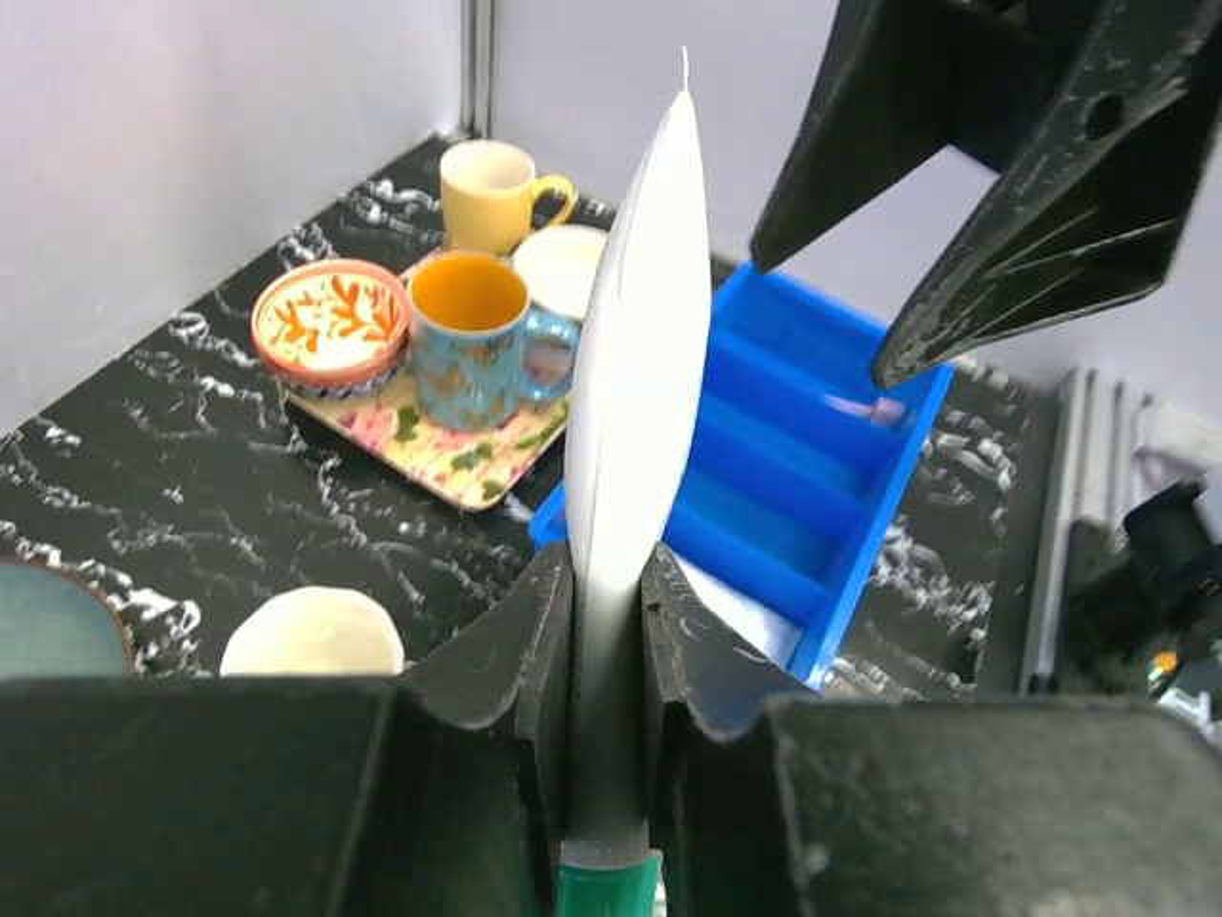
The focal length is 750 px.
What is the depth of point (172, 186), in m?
0.569
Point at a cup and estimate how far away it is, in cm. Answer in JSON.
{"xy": [493, 190], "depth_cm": 67.5}
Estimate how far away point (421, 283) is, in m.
0.532
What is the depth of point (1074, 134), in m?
0.165
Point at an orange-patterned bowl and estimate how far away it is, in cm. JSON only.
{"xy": [329, 325], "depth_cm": 60.0}
